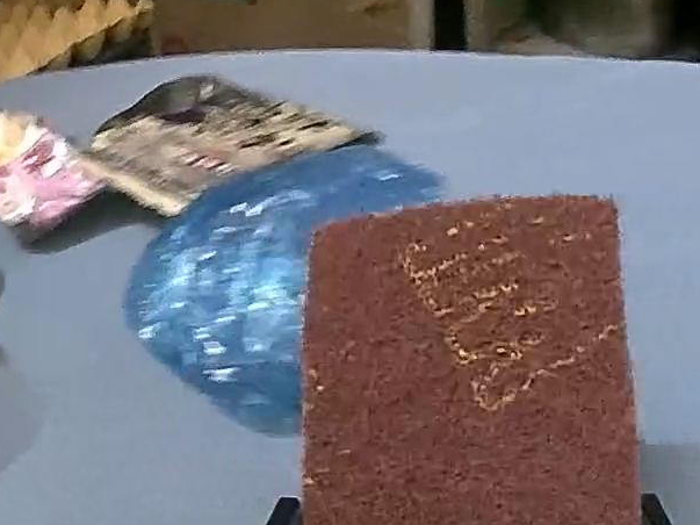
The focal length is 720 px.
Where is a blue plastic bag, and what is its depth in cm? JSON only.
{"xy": [217, 293], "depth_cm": 20.7}
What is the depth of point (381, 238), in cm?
12.3
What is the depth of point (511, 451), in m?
0.105
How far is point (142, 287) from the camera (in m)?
0.221
